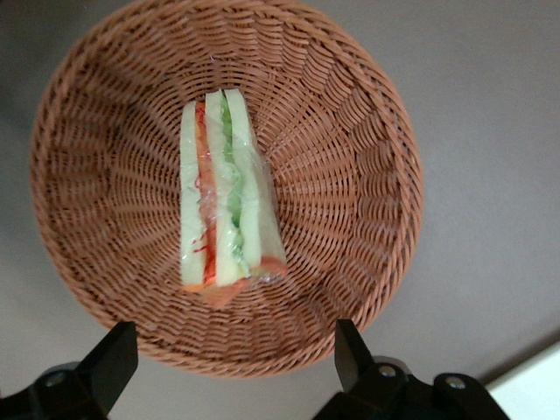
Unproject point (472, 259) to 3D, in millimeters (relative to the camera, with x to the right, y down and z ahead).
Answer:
(170, 40, 301)

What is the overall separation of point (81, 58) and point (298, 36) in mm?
150

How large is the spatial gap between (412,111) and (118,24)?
0.742ft

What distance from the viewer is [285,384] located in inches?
13.74

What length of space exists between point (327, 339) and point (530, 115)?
0.240 meters

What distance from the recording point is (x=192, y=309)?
31.7 cm

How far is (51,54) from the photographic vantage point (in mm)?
290

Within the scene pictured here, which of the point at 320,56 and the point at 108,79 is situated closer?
the point at 320,56

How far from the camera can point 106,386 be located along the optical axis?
4.61 inches

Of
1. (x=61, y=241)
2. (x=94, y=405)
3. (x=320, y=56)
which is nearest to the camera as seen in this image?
(x=94, y=405)

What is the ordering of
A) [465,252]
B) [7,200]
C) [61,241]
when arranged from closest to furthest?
[61,241] < [465,252] < [7,200]

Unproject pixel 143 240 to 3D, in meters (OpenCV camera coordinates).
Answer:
(-0.126, 0.023, 0.307)

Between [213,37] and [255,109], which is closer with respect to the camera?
[213,37]

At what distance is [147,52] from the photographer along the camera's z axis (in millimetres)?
250

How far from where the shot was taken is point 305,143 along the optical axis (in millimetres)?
277

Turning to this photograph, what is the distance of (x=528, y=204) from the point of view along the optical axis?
0.937 feet

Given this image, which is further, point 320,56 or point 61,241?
point 61,241

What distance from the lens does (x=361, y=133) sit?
10.04 inches

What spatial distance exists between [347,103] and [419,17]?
9.1cm

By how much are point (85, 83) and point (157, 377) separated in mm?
294

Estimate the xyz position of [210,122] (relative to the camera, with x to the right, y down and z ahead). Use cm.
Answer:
(-5.0, -6.4, 23.4)

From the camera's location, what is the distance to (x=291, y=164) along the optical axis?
0.921 ft
